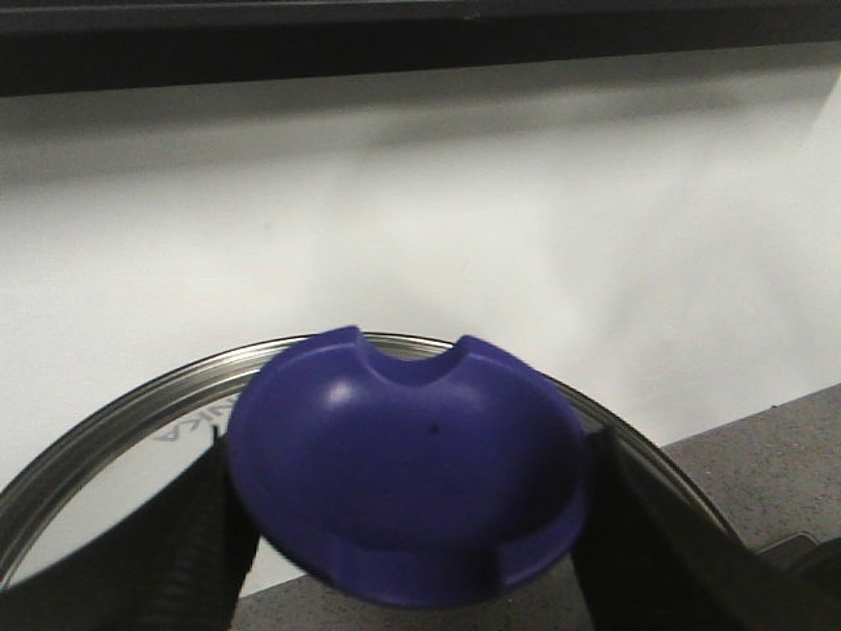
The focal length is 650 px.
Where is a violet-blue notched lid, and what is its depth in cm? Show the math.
Location: (422, 483)
Endpoints: (228, 455), (585, 483)
Apparent size = sqrt((585 - 228)^2 + (483 - 455)^2) = 358 px
Actual size: about 5.6 cm
Distance from the camera = focal length * actual size / apparent size = 650 * 5.6 / 358 = 10.2 cm
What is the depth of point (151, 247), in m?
0.270
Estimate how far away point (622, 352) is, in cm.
42.9
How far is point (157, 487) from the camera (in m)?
0.313
